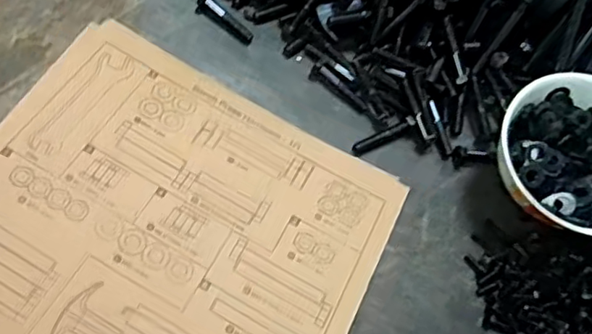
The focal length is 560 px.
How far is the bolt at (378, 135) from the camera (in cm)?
48.8
